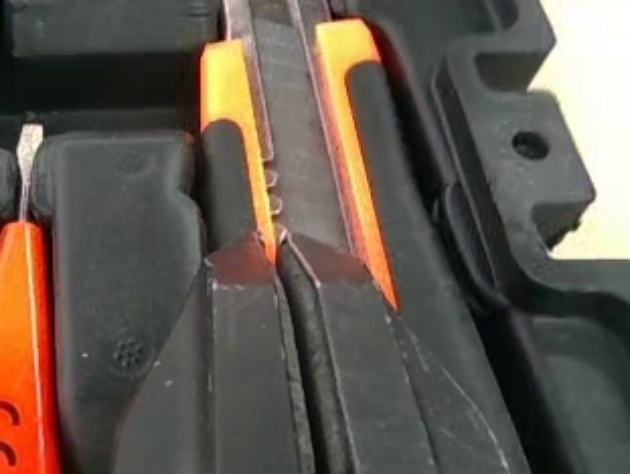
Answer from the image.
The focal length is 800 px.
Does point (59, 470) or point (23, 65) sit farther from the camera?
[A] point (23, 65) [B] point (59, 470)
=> A
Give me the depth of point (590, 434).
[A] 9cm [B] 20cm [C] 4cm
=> A
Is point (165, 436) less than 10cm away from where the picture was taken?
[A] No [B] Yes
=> B
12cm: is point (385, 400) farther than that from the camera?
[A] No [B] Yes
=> A
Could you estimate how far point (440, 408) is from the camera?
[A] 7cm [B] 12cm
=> A
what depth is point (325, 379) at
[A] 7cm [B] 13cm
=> A
